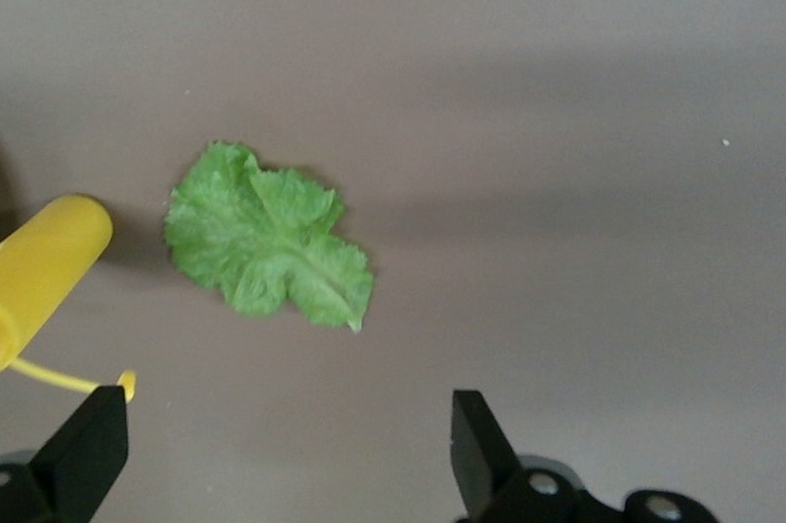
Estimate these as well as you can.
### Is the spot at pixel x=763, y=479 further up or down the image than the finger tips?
In the image, the spot at pixel x=763, y=479 appears further down.

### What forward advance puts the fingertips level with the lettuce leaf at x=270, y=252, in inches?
Approximately 8.7 inches.

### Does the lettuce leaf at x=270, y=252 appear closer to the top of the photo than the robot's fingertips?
Yes.

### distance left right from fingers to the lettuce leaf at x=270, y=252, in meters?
Something like 0.029 meters left.

